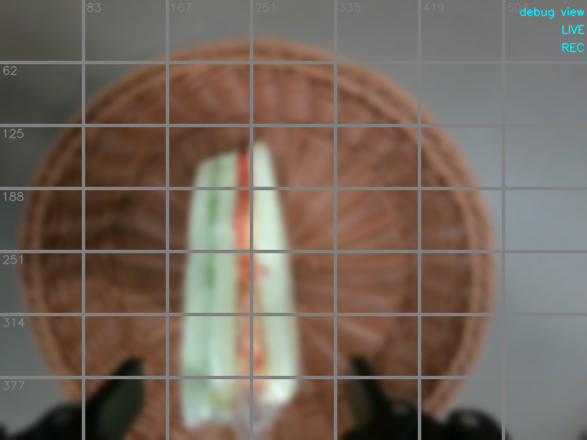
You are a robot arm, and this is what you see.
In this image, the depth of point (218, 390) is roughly fifteen centimetres.
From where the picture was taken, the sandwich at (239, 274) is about seventeen centimetres away.
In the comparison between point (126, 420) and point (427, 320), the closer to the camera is point (126, 420).
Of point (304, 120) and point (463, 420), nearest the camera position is point (463, 420).
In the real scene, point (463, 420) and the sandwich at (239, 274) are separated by eleven centimetres, point to point.
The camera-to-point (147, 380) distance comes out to twenty-seven centimetres.
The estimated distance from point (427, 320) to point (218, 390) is sixteen centimetres.
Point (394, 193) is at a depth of twenty-four centimetres.
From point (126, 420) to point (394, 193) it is twenty centimetres.
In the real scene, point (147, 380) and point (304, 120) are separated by twenty-two centimetres, point to point.
